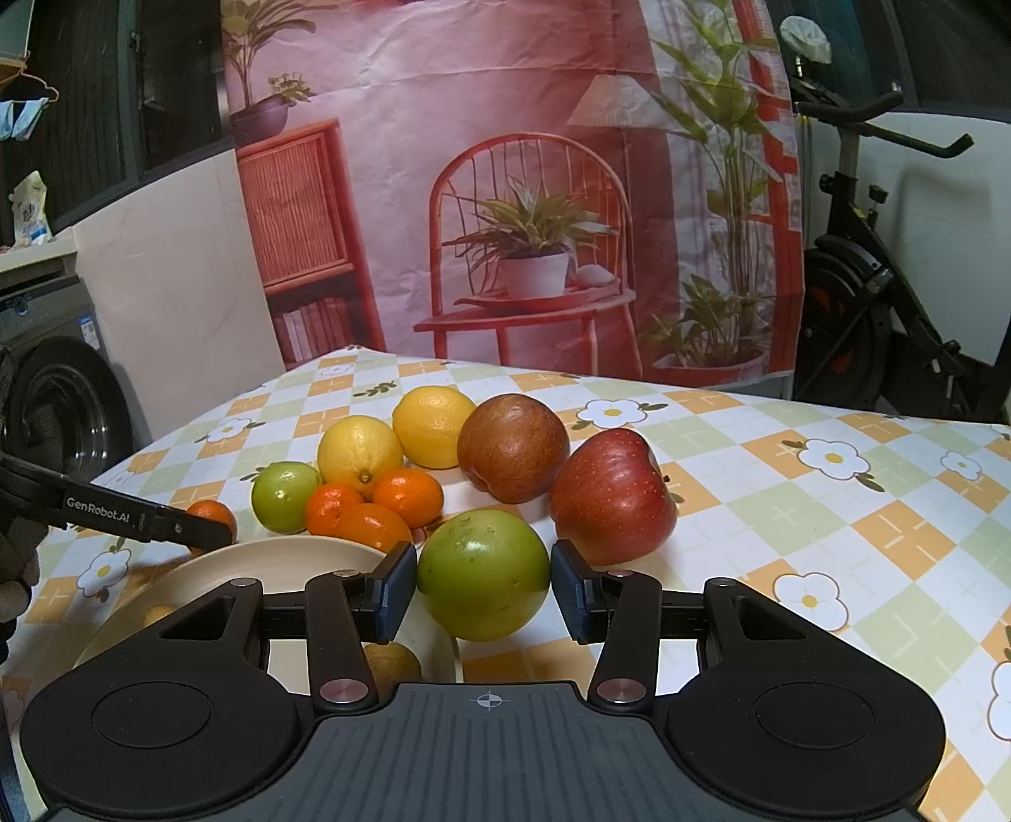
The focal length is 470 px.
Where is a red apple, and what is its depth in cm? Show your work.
Pixel: (608, 501)
Opposite edges: (555, 523), (662, 476)
Size in the image = √((662 - 555)² + (523 - 476)²) = 117 px
Real size ≈ 5.3 cm
Distance from the camera = focal length · real size / size in the image = 470 · 5.3 / 117 = 21.3 cm
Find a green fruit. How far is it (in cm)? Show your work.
Pixel: (482, 569)
Opposite edges: (426, 603), (542, 545)
Size in the image = √((542 - 426)² + (603 - 545)²) = 130 px
Real size ≈ 3.9 cm
Distance from the camera = focal length · real size / size in the image = 470 · 3.9 / 130 = 14.1 cm
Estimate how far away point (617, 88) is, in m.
0.724
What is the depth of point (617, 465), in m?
0.202
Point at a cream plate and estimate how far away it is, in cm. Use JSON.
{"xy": [282, 563], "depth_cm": 22.9}
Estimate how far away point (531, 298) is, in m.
0.911
